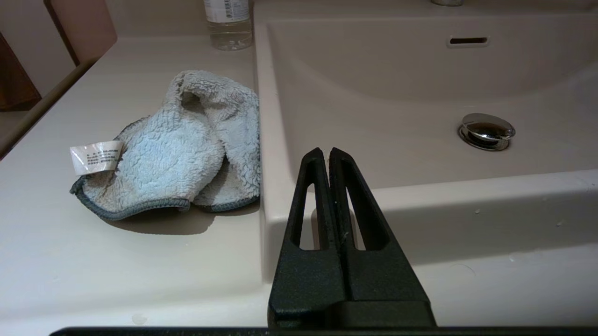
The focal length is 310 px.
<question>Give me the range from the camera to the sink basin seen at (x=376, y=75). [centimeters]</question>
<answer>Its depth is about 43.6 cm.</answer>
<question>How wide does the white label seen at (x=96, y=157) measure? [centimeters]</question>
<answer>Around 2.0 cm, I'd say.</answer>
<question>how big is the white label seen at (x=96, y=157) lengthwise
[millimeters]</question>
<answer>Maybe 31 mm.</answer>
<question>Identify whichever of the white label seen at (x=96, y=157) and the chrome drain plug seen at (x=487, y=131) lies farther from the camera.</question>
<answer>The chrome drain plug is the more distant one.</answer>
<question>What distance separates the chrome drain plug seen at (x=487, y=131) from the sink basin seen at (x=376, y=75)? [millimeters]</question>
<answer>I get 164 mm.</answer>
